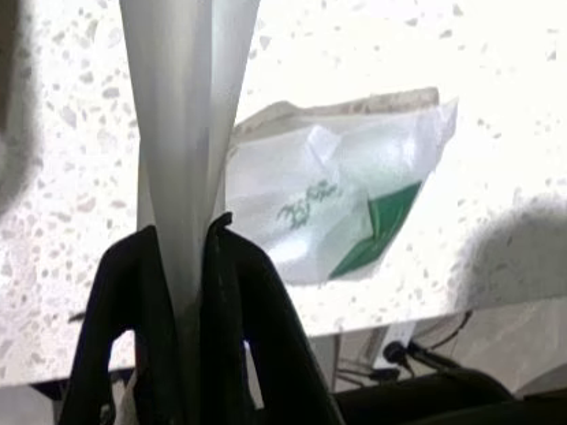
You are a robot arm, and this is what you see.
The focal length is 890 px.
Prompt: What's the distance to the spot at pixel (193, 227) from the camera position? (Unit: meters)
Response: The depth is 0.12 meters.

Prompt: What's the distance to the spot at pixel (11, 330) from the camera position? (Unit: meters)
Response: The depth is 0.26 meters.

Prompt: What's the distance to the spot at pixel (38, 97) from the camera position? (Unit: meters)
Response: The depth is 0.23 meters.

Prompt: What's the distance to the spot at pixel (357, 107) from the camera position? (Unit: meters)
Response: The depth is 0.28 meters.

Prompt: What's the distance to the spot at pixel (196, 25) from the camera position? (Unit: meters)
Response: The depth is 0.12 meters.

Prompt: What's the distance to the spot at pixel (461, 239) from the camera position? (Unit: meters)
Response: The depth is 0.32 meters.

